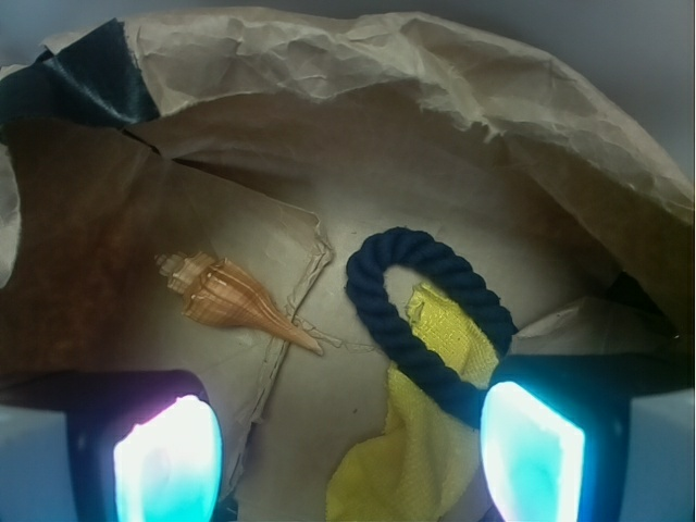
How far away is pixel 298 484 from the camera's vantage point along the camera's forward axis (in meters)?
0.173

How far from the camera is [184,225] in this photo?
7.41 inches

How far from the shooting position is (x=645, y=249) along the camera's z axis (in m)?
0.111

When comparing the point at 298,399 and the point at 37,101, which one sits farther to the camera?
the point at 298,399

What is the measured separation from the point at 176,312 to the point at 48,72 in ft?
0.413

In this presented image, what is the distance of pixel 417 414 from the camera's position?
5.93 inches

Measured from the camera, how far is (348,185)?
0.183 m

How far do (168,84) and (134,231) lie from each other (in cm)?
11.2

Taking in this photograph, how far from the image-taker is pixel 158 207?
0.612 feet

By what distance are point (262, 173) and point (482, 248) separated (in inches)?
4.67

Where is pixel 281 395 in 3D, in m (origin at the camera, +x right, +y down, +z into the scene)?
(-0.025, 0.064, 0.178)

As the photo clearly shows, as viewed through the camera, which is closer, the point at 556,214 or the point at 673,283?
the point at 673,283

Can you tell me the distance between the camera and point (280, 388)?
0.178 meters

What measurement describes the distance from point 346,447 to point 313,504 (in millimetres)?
32

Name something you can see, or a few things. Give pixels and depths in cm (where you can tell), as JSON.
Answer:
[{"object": "paper bag", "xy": [359, 65]}, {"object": "shell", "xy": [232, 297], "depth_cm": 16.3}]

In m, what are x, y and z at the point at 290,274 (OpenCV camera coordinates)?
(-0.020, 0.004, 0.184)

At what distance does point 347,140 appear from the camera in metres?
0.165
